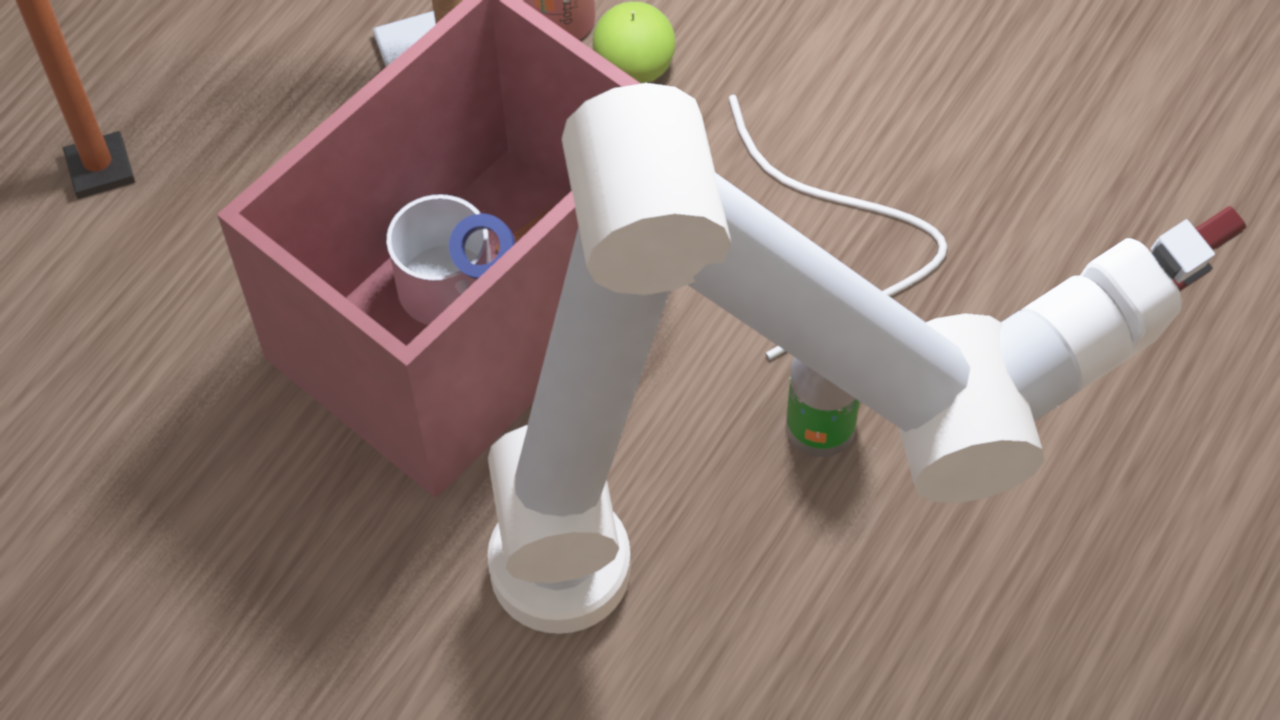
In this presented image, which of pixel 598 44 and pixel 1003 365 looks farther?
pixel 598 44

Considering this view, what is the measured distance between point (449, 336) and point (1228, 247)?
70.6 centimetres

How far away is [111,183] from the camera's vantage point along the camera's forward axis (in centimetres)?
190.0

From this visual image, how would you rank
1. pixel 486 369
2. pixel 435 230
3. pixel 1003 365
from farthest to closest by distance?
1. pixel 435 230
2. pixel 486 369
3. pixel 1003 365

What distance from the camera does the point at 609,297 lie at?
51.97 inches

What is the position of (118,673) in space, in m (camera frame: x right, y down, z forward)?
(-0.406, 0.244, 1.686)

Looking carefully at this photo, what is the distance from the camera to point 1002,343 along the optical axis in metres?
1.385

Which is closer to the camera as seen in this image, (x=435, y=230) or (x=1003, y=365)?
(x=1003, y=365)

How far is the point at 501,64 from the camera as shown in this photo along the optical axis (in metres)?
1.809

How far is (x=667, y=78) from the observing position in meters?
1.962

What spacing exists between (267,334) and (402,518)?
187 millimetres

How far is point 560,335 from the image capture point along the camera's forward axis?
139.2cm

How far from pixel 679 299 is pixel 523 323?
20.5 cm

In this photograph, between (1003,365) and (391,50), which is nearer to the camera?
(1003,365)

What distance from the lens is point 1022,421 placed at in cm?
135.7

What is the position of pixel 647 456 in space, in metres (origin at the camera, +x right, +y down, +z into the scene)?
(0.006, 0.079, 1.773)

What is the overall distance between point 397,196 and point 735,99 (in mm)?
331

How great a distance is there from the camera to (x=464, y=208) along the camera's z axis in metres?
1.808

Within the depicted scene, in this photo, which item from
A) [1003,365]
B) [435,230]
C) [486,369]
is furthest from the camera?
[435,230]

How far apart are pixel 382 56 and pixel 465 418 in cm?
42.7

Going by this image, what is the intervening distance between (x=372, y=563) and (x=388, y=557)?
0.53 inches

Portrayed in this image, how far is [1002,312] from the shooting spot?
1836 millimetres

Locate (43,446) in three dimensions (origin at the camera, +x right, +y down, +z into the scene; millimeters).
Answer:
(-492, 71, 1785)
